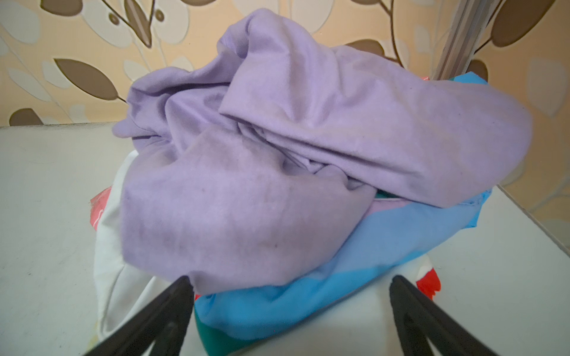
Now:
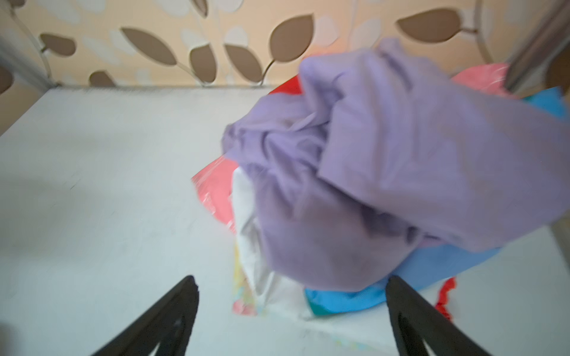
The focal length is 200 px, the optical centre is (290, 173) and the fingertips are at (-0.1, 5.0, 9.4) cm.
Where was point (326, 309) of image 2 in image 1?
[231, 333]
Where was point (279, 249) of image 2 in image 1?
[144, 217]
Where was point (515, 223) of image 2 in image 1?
[479, 167]
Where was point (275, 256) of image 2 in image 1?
[135, 229]
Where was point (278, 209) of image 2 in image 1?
[159, 166]
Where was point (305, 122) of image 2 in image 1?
[210, 66]
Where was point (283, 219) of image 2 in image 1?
[159, 168]
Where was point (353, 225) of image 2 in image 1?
[268, 173]
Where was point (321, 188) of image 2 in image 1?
[224, 132]
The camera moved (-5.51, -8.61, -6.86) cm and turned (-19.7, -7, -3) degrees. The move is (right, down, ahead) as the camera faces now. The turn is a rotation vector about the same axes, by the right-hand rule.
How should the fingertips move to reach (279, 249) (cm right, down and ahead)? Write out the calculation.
In image 1: (144, 217)
Lens distortion: small
With the camera's turn undone = (144, 217) rotated by (19.7, 7, 3) degrees = (179, 140)
Shift in y = 140 - 249 = -109 px
Pixels from centre = 140 - 173 = -33 px
Depth = (focal length * move down - pixels from centre * move ahead) / shift = (200 * (-8.61) - (-33) * (-6.86)) / (-109) = (-1722 - 226.38) / (-109) = -1948.38 / (-109) = 17.9 cm
Right of the camera ≈ -0.9 cm
Down from the camera ≈ 6.4 cm
Offset = (right, down, depth) - fingertips = (-0.9, 6.4, 17.9) - (-0.1, 5.0, 9.4) = (-0.8, 1.4, 8.5) cm
Between the fingers? no
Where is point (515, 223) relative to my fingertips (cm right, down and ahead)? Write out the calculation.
In image 1: (479, 167)
Lens distortion: small
With the camera's turn undone = (479, 167) rotated by (19.7, 7, 3) degrees = (550, 101)
Shift in y = 101 - 223 = -122 px
Pixels from centre = 101 - 173 = -72 px
Depth = (focal length * move down - pixels from centre * move ahead) / shift = (200 * (-8.61) - (-72) * (-6.86)) / (-122) = (-1722 - 493.92) / (-122) = -2215.92 / (-122) = 18.2 cm
Right of the camera ≈ 20.5 cm
Down from the camera ≈ 4.3 cm
Offset = (right, down, depth) - fingertips = (20.5, 4.3, 18.2) - (-0.1, 5.0, 9.4) = (20.6, -0.7, 8.8) cm
Between the fingers? no
